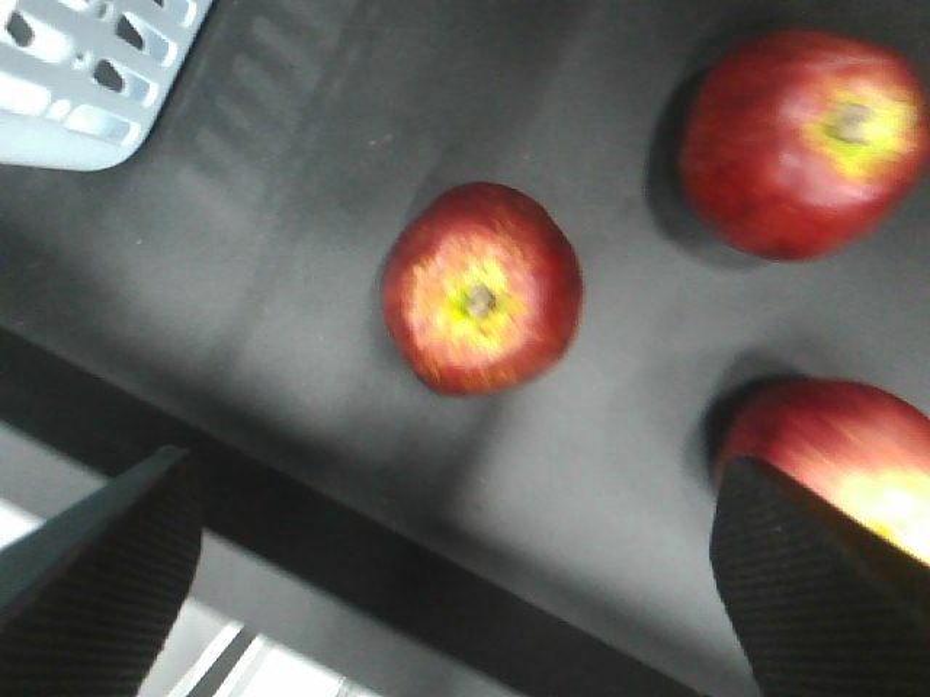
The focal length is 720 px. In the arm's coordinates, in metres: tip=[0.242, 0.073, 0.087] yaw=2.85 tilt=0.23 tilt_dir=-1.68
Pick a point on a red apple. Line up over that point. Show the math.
Red apple: pixel (808, 129)
Spot straight below the gripper: (472, 367)
Offset right in the picture ≈ 0.103 m
Offset up in the picture ≈ 0.077 m
Picture right, in the arm's axes = (cos(yaw), sin(yaw)) = (cos(2.85), sin(2.85)) = (-0.958, 0.287)
Picture up, in the arm's axes = (-sin(yaw), cos(yaw)) = (-0.287, -0.958)
Move = offset right · picture right + offset up · picture up = 0.103 · (-0.958, 0.287) + 0.077 · (-0.287, -0.958) = (-0.121, -0.044) m
Goal = tip + move = (0.242, 0.073) + (-0.121, -0.044) = (0.121, 0.029) m
Length of the move = √((-0.121)² + (-0.044)²) = 0.129 m
Lined up before the move (within 0.02 m)? 0.129 ≥ 0.02, so no
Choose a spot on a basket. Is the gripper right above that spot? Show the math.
Basket: pixel (89, 66)
Spot straight below the gripper: (472, 367)
Offset right in the picture ≈ -0.123 m
Offset up in the picture ≈ 0.092 m
Picture right, in the arm's axes = (cos(yaw), sin(yaw)) = (cos(2.85), sin(2.85)) = (-0.958, 0.287)
Picture up, in the arm's axes = (-sin(yaw), cos(yaw)) = (-0.287, -0.958)
Move = offset right · picture right + offset up · picture up = -0.123 · (-0.958, 0.287) + 0.092 · (-0.287, -0.958) = (0.091, -0.123) m
Goal = tip + move = (0.242, 0.073) + (0.091, -0.123) = (0.333, -0.050) m
Length of the move = √(0.091² + (-0.123)²) = 0.153 m
Lined up (within 0.02 m)? 0.153 ≥ 0.02, so no
